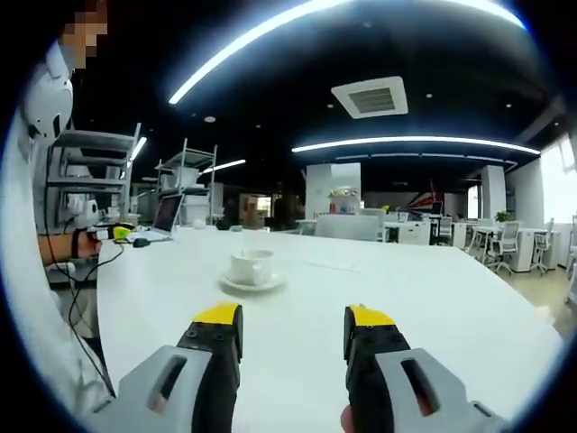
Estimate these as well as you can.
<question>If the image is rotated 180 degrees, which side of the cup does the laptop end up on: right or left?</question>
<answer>Right.</answer>
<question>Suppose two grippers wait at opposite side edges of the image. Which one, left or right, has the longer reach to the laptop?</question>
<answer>Right.</answer>
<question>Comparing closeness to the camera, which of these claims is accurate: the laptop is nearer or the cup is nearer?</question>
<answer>The cup is nearer.</answer>
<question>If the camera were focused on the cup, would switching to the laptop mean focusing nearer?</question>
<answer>No.</answer>
